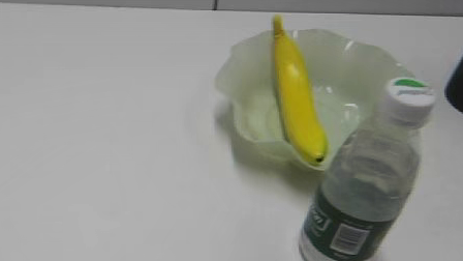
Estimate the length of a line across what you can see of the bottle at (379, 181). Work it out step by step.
True span ~ 5.5 cm
Opposite edges: (334, 158), (407, 195)
Span in pixels = sqrt((407 - 334)**2 + (195 - 158)**2) = 82 px
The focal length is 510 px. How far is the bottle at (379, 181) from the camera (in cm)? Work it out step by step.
Distance from the camera = focal length * true span / span in pixels = 510 * 5.5 / 82 = 34.2 cm
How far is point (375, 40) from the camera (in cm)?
67.1
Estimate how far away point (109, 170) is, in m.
0.486
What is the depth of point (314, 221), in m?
0.395
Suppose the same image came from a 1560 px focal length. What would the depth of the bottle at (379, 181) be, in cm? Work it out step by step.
Distance from the camera = focal length * true span / span in pixels = 1560 * 5.5 / 82 = 104.6 cm
